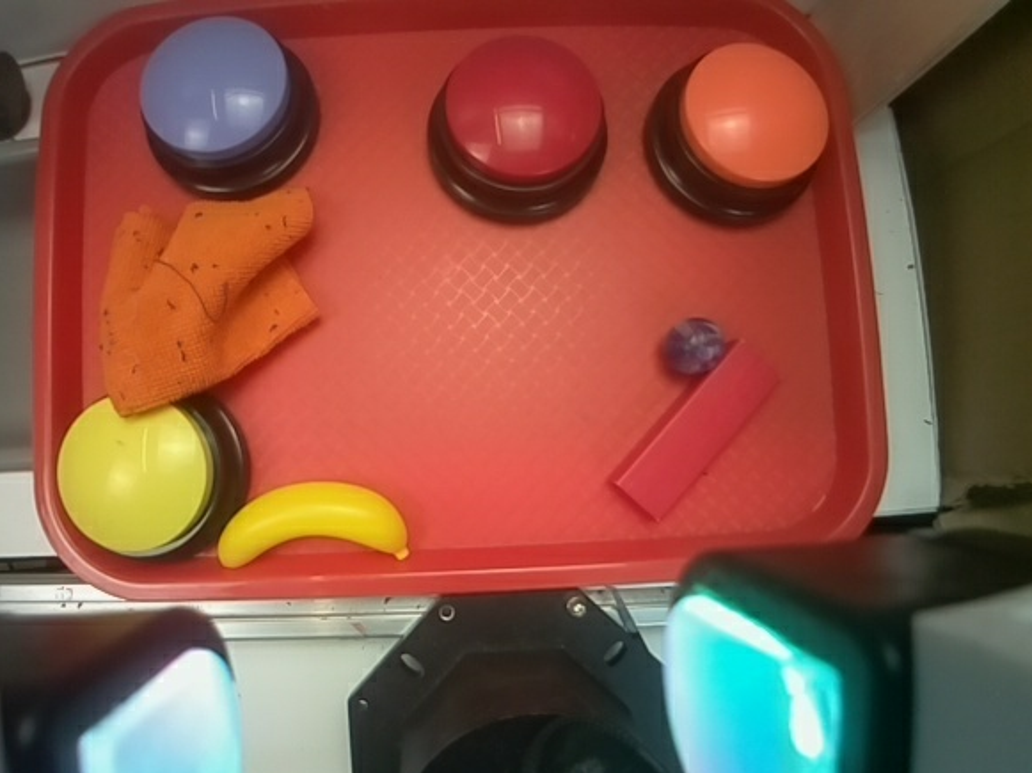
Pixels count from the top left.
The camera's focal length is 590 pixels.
Where along the depth axis is the purple ball seen at (693, 345), counting from the camera? Give it in centimeters. No need to be exact.
Answer: 26 cm
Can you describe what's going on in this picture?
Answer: A red tray holds four domed buttons in blue, red, orange and yellow, along with a crumpled orange cloth, a toy banana, a small purple ball and a red block. The view is from above, with blurry dark gripper fingers at the bottom edge.
Give me the width of the purple ball seen at (693, 345), please. Give it in centimeters. No need to be exact.
Answer: 3 cm
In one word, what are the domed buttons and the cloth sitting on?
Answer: Tray
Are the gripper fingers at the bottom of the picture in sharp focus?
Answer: No, they're blurry.
